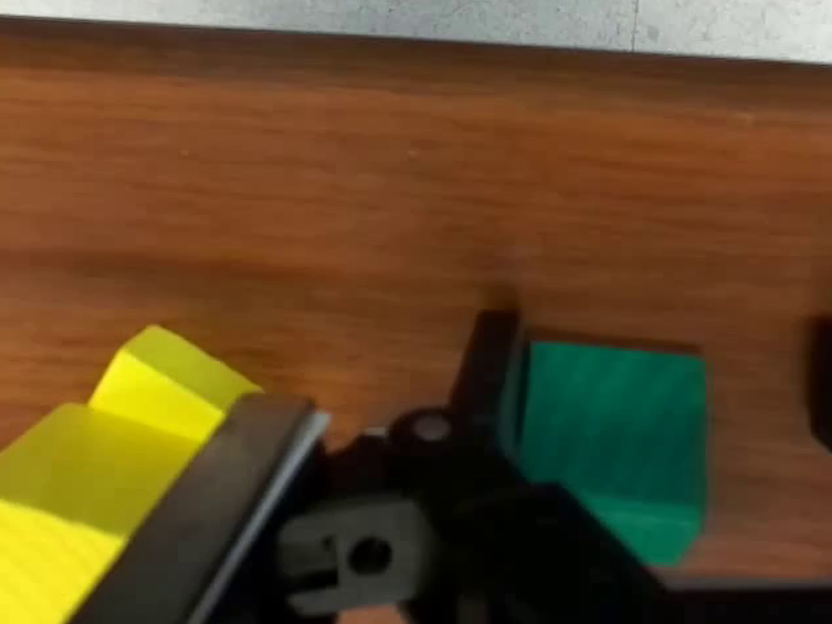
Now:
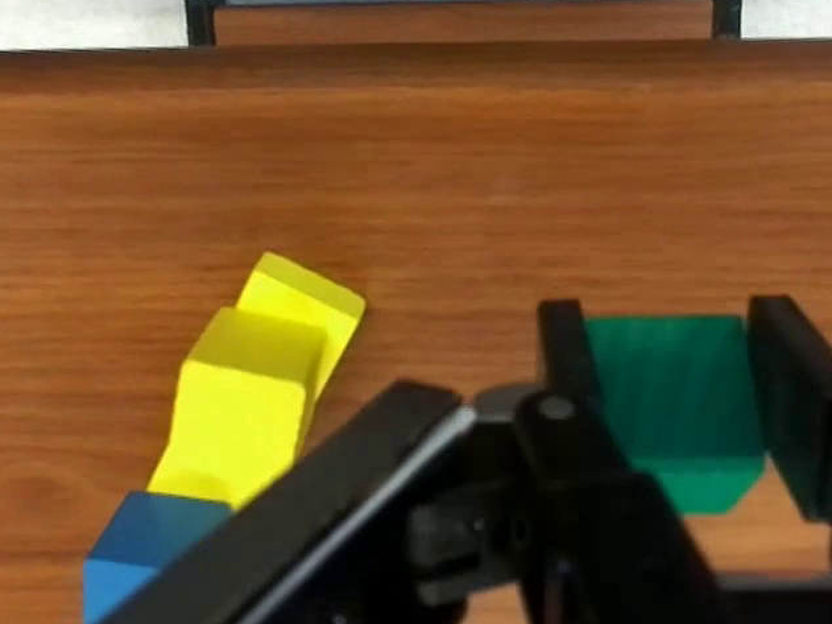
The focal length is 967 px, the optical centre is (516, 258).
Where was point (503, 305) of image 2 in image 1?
hidden
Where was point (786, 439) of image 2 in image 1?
on the gripper
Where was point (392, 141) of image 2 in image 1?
[354, 172]
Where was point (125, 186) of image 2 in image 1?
out of view
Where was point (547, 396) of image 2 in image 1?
on the gripper
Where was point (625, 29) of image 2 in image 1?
hidden
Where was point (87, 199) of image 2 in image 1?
out of view
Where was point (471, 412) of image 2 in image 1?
on the gripper
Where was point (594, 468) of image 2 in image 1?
on the gripper
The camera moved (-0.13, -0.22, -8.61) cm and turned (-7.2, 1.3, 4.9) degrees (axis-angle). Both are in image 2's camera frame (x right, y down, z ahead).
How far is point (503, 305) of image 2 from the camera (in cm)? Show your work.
In image 1: hidden, so can't triangulate
Depth ~ 25.6 cm
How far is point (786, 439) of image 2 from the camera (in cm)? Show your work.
In image 1: it moves with the camera, so can't triangulate
Depth ~ 15.0 cm
